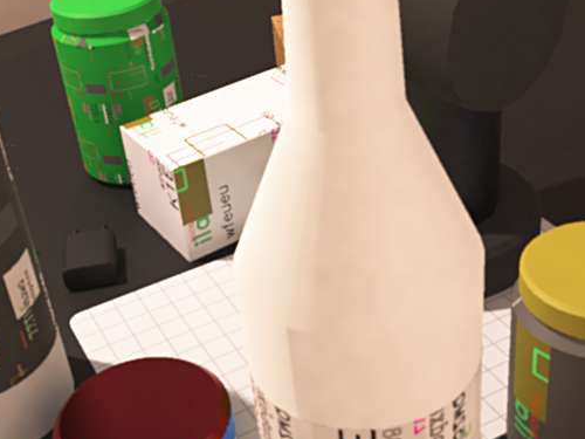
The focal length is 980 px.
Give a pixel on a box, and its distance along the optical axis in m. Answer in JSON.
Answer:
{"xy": [206, 162], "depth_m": 0.592}

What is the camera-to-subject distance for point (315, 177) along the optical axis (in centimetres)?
26.1

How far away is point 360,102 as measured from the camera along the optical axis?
252 millimetres

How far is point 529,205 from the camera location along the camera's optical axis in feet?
1.880

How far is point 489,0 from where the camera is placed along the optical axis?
465 mm

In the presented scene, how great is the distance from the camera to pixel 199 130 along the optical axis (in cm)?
61.8

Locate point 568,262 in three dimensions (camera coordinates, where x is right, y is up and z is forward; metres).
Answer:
(0.116, -0.018, 0.412)

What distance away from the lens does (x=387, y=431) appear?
28.7 centimetres

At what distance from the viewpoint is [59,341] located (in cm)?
51.3

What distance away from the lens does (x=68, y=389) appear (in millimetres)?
522

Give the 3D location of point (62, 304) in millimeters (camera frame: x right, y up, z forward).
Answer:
(-140, -52, 596)
